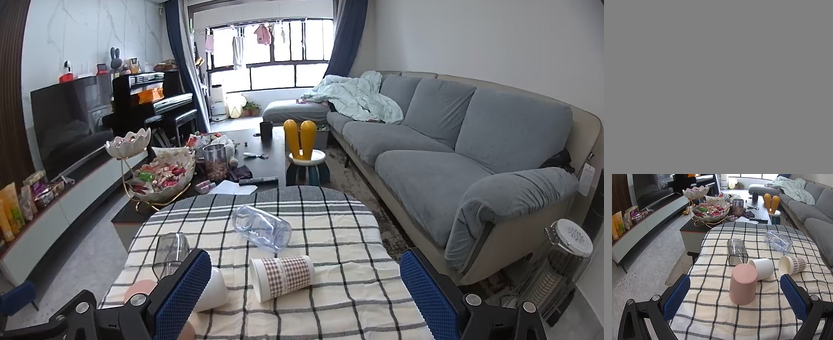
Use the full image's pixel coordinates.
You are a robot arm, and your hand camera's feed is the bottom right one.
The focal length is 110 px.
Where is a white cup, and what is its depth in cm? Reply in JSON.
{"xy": [763, 268], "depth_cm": 30.2}
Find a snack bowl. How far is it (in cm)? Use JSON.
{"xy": [709, 211], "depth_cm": 76.2}
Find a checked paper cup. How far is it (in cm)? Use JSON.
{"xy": [792, 265], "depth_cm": 30.3}
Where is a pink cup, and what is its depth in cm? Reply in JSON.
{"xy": [743, 284], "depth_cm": 21.4}
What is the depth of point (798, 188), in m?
1.89
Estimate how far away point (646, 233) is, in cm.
112.5
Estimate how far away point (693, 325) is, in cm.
20.5
